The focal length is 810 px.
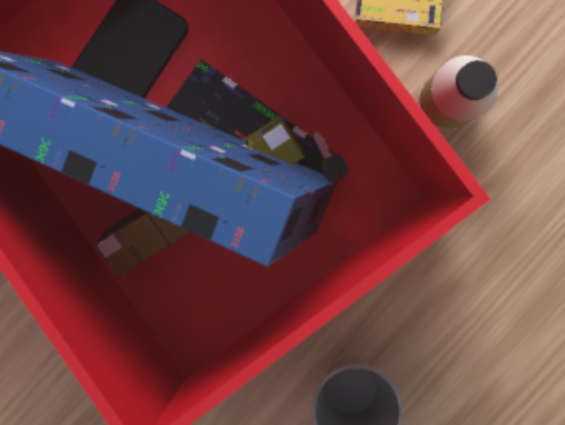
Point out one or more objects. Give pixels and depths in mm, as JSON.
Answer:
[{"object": "cup", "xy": [356, 408], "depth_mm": 776}, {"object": "bottle", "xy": [459, 93], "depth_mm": 643}]

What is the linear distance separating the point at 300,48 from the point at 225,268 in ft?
0.73

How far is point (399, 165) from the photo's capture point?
774mm

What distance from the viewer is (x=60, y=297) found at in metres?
0.61

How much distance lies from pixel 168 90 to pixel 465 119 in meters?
0.29

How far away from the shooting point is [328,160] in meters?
0.68

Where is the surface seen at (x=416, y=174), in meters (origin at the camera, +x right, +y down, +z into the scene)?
(0.119, -0.034, 0.725)

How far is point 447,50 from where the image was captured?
0.78 metres

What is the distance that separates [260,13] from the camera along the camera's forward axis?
776mm

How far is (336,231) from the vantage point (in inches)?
30.56

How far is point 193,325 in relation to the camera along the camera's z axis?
30.74 inches

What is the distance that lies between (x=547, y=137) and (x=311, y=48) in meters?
0.24

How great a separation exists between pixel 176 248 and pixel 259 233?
0.860 feet

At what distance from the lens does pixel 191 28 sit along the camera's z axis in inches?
30.62

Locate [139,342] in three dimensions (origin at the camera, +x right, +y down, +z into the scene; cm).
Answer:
(-12.5, 11.3, 72.1)
